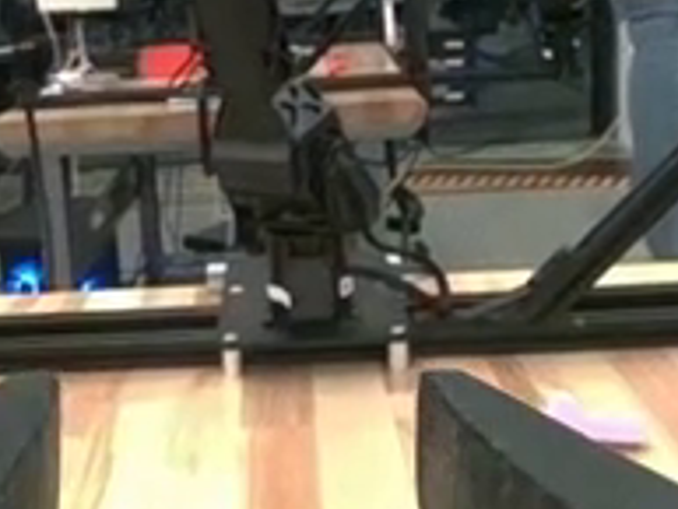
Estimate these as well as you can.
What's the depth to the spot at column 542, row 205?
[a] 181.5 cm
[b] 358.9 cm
b
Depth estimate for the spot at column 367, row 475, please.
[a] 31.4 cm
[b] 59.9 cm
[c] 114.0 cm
b
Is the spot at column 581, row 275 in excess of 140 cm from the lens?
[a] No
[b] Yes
a
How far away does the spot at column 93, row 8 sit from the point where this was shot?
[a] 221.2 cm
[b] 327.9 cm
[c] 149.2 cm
a
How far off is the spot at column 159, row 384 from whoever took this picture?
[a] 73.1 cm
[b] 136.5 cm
a
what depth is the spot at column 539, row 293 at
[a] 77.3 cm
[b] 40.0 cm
a
